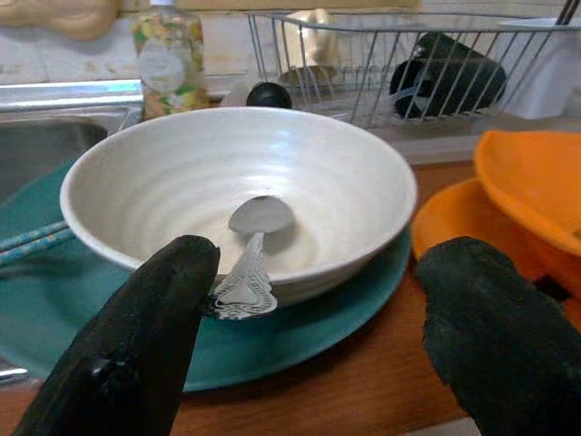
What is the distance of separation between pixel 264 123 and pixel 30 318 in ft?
0.548

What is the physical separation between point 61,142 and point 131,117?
10.2 centimetres

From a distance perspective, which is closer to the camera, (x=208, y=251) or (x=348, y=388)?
(x=208, y=251)

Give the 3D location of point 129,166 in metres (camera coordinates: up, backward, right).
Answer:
(0.027, -0.203, -0.089)

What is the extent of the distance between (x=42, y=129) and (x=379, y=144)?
18.09 inches

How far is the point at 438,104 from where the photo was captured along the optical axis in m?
0.393

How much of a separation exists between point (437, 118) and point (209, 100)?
0.941 ft

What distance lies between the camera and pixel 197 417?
14.5 centimetres

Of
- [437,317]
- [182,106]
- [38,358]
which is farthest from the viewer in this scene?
[182,106]

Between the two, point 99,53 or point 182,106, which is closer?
point 182,106

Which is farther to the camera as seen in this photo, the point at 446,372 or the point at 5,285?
the point at 5,285

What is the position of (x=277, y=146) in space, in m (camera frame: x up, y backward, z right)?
(0.045, -0.242, -0.008)

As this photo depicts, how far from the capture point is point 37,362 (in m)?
0.138

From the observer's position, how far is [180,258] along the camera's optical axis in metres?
0.086

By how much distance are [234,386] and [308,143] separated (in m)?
0.148

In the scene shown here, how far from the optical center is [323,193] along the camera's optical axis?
8.83 inches

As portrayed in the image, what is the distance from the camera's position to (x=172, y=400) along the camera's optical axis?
71 mm

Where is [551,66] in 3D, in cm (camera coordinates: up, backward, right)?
(15.2, -37.2, 26.8)

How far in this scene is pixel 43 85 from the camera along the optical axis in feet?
1.696

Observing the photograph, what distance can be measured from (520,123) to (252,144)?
0.342 meters

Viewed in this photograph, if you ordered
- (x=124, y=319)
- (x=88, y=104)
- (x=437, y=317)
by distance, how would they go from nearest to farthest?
(x=124, y=319) < (x=437, y=317) < (x=88, y=104)

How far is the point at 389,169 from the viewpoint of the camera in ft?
0.618

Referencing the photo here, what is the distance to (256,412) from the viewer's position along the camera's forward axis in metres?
0.147
